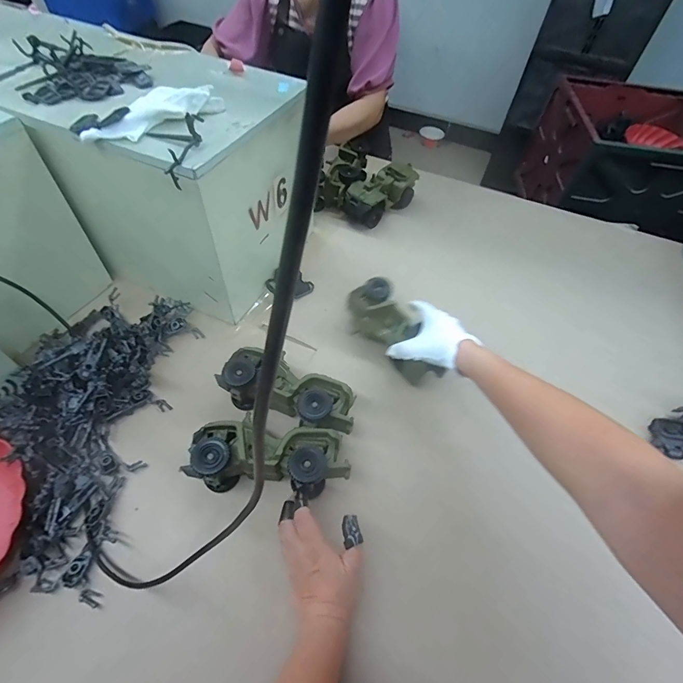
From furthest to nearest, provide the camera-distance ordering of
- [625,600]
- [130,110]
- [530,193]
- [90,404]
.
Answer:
[530,193]
[90,404]
[130,110]
[625,600]

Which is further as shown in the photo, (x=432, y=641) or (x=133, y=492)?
(x=133, y=492)

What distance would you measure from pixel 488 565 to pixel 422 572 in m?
0.078

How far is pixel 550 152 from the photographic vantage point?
45.86 inches

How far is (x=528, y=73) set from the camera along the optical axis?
1980 millimetres

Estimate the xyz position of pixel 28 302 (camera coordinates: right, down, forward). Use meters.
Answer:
(-0.461, -0.058, 0.556)

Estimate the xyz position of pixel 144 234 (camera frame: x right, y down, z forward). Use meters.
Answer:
(-0.307, -0.166, 0.588)

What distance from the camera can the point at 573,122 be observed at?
105.3cm

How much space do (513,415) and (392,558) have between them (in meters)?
0.227

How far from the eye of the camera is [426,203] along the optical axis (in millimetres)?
886

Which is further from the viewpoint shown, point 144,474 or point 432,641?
point 144,474

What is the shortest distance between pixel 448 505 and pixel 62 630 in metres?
0.443

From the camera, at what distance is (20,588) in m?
0.415

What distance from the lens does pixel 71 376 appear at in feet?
1.664

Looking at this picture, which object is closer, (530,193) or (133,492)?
(133,492)

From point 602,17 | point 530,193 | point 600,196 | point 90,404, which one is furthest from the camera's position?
point 602,17

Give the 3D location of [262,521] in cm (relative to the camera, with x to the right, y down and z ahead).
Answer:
(-9.9, 22.4, 47.1)

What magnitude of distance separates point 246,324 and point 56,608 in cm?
42.5

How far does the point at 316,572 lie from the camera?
39.5cm

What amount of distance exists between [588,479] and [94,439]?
586 millimetres

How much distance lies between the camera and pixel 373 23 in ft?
2.998

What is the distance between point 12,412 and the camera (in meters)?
0.488

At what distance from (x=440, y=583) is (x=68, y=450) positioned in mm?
497
